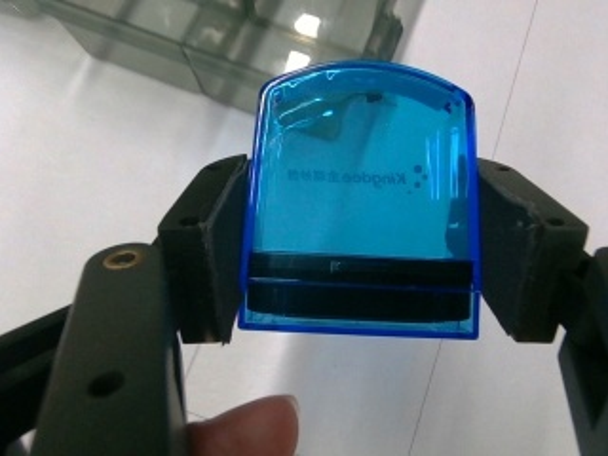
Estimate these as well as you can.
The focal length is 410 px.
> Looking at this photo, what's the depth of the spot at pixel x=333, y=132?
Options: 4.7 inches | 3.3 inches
3.3 inches
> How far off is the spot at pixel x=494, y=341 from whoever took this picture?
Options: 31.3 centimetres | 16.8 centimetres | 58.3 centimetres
16.8 centimetres
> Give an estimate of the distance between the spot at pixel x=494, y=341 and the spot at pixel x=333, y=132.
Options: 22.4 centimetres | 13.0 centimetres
13.0 centimetres
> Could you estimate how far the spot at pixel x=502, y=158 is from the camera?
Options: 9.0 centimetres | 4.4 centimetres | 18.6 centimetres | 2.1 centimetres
18.6 centimetres
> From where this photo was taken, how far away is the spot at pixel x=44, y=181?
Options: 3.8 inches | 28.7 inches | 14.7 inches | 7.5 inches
7.5 inches
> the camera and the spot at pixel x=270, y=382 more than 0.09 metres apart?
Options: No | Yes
Yes
